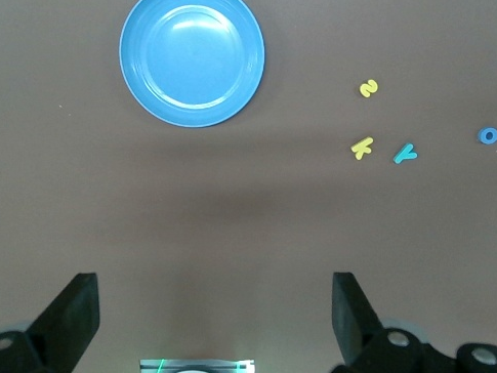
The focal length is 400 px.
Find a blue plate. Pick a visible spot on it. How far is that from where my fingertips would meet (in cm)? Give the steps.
Where the fingertips would meet: at (217, 281), depth: about 16.4 cm
Blue plate: at (192, 42), depth: about 55.3 cm
Forward = object depth - fingertip depth = 55.3 - 16.4 = 38.9 cm
Right of the fingertips: about -5.9 cm
Down from the fingertips: about -18.6 cm
Total distance = sqrt(forward^2 + right^2 + down^2) = sqrt(38.9^2 + (-5.9)^2 + (-18.6)^2) = 43.5 cm
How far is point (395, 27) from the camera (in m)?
0.547
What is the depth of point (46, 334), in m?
0.113
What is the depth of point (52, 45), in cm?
56.3
